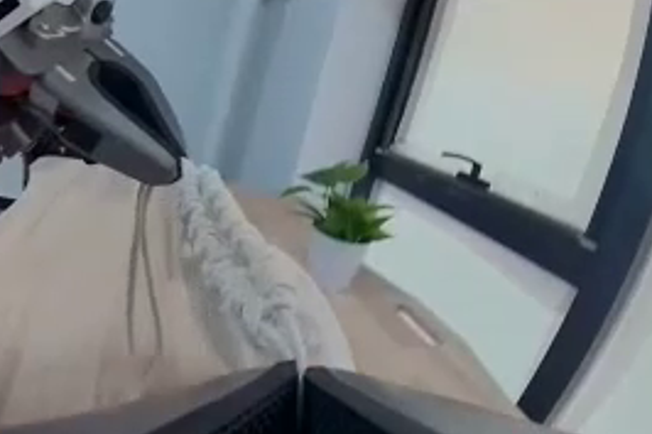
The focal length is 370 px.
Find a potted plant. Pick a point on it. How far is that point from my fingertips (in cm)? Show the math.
Where the fingertips would meet: pixel (295, 371), depth ~ 10.7 cm
Potted plant: pixel (346, 221), depth ~ 59.3 cm
Ahead = object depth - fingertip depth = 59.3 - 10.7 = 48.6 cm
Right of the fingertips ~ 5.3 cm
Down from the fingertips ~ -1.2 cm
Straight-line distance = sqrt(ahead**2 + right**2 + down**2) = sqrt(48.6**2 + 5.3**2 + (-1.2)**2) = 48.9 cm
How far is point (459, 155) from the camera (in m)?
1.00
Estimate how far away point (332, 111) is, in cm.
118.7
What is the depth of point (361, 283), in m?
0.67
